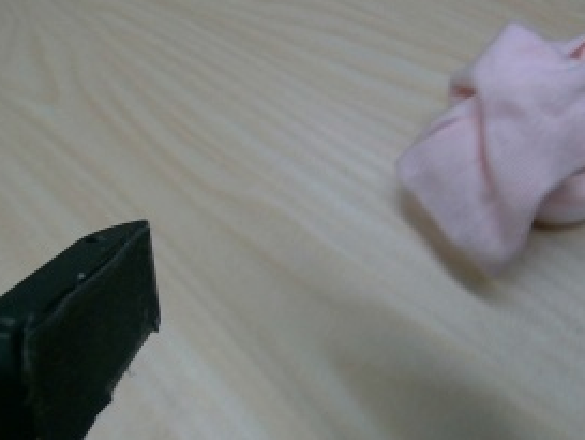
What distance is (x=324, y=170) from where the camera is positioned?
19.3cm

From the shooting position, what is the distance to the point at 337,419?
150 mm

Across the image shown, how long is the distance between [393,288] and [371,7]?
0.147 meters

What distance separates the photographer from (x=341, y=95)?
20.9 centimetres

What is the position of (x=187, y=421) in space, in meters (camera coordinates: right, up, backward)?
(-0.035, -0.068, -0.162)

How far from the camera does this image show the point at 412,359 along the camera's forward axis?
152 mm

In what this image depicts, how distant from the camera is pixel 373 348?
15.7 cm

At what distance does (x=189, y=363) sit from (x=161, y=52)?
0.540 feet

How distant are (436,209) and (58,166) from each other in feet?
0.588

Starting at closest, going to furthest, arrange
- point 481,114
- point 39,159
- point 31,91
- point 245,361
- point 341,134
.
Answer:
point 481,114, point 245,361, point 341,134, point 39,159, point 31,91

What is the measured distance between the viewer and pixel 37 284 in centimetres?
6.9

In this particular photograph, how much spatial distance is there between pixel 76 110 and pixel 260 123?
10.2 cm

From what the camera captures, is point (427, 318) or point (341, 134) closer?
point (427, 318)

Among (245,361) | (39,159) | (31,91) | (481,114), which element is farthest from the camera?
(31,91)

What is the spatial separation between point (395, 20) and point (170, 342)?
0.581 ft

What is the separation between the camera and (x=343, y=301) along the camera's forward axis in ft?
0.547

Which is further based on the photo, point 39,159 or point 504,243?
point 39,159

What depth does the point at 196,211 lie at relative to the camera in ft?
0.656

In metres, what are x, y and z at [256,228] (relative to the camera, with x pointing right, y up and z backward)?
(-0.014, -0.003, -0.189)

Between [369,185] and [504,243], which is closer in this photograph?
[504,243]

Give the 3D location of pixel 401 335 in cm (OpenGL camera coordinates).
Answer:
(3.7, -3.9, -15.6)

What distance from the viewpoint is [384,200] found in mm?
180

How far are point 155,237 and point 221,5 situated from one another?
0.140 meters
